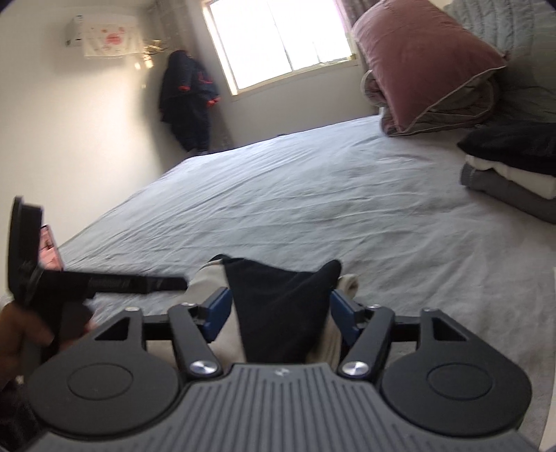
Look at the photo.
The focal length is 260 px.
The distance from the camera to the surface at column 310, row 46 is 211 cm.
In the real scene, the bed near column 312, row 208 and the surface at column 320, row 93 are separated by 221 cm, point to point.
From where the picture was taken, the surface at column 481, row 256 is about 23 cm away.
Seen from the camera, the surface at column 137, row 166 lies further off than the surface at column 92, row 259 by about 146 cm.
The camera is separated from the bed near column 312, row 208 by 48 cm.
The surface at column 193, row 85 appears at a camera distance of 221 cm.
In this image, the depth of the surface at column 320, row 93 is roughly 224 cm.
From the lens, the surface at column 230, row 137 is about 274 cm away.
